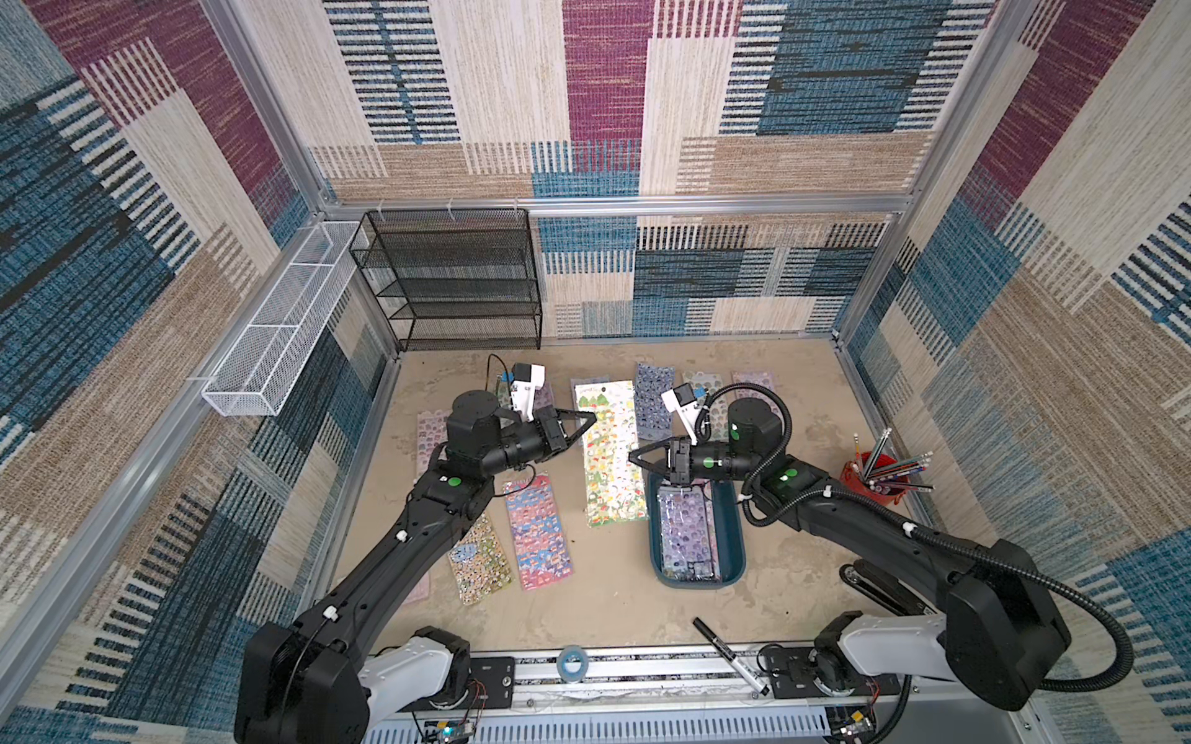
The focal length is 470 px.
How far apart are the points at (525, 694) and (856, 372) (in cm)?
105.2
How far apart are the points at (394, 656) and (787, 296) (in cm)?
108.9
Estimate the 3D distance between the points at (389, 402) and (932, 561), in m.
1.075
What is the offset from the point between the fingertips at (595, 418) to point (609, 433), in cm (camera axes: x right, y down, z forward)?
2.2, 2.5, 1.4
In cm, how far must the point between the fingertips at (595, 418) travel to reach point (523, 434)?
12.6
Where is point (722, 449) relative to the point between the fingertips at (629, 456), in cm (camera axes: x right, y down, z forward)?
13.2, -1.9, -6.2
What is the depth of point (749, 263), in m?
1.111
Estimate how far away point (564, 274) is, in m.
1.119
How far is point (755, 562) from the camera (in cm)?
87.0
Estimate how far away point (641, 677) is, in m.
0.768
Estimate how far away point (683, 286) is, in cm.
115.4
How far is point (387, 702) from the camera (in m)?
0.513
